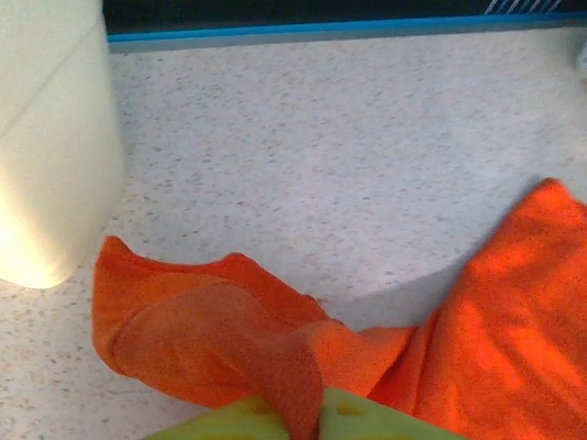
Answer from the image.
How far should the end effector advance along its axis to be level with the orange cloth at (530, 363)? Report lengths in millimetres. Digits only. 195
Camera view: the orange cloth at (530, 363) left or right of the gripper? right
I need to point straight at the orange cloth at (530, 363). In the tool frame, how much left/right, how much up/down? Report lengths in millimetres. right by 178, then down by 158
